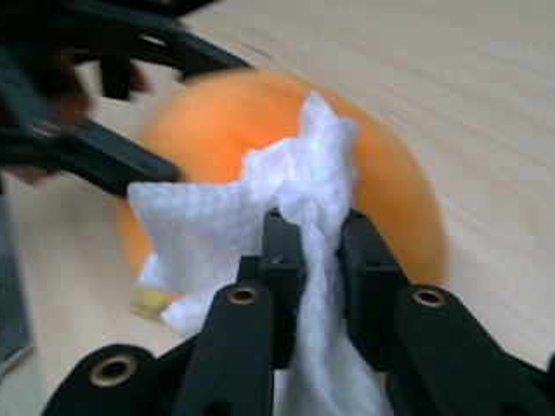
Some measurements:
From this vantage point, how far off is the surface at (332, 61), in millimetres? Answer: Around 341 mm.
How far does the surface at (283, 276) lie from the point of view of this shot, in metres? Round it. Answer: About 0.08 m.
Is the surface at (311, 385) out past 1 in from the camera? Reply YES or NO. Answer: YES.
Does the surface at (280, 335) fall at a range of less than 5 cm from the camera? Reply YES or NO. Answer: NO.
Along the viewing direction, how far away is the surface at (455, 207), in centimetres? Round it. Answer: Maybe 21 cm.
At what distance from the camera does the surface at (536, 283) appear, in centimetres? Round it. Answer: The camera is 17 cm from the surface at (536, 283).
